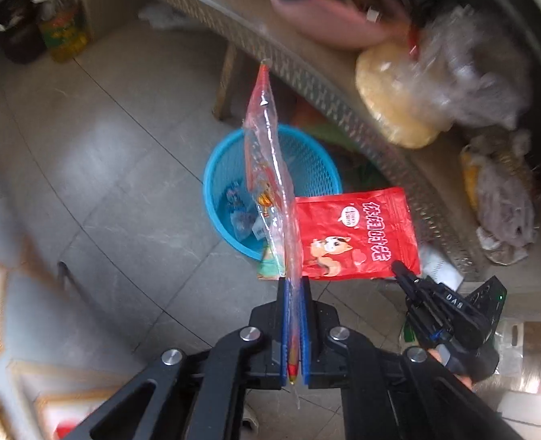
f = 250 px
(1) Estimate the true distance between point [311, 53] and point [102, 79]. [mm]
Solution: around 643 millimeters
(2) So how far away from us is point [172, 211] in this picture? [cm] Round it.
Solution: around 55 centimeters
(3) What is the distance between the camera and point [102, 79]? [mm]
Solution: around 528 millimeters
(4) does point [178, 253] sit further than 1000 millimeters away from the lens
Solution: no
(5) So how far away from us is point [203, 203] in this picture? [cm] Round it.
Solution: around 57 centimeters
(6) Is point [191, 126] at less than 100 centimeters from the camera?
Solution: yes
